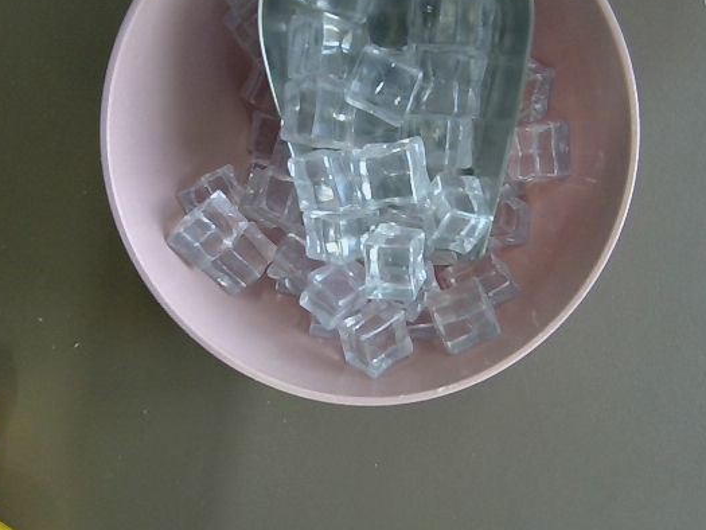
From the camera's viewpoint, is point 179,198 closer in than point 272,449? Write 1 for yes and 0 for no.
1

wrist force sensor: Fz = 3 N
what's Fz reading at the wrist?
Fz is reading 3 N.

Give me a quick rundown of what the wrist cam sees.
A round pink bowl holding clear ice-like cubes sits on a plain grey-brown surface. A metallic-looking scoop comes in from the top of the frame, with a pile of cubes on it. There's a small bit of yellow in the bottom-left corner.

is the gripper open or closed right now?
Can't tell, no gripper fingers are clearly visible in this view.

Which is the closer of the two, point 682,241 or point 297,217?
Point 297,217.

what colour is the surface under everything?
Grey-brown

